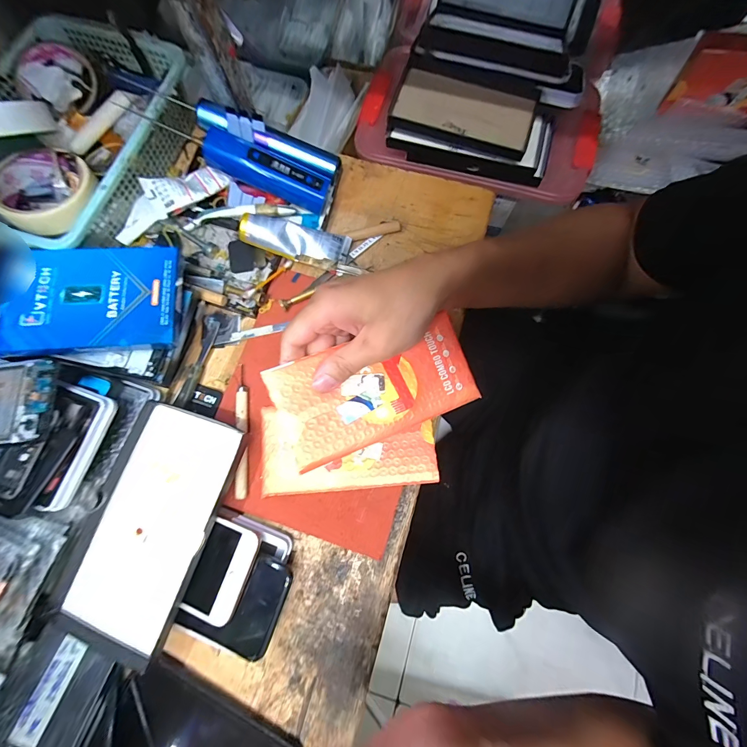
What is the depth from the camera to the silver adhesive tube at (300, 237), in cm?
37.2
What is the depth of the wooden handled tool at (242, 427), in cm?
33.5
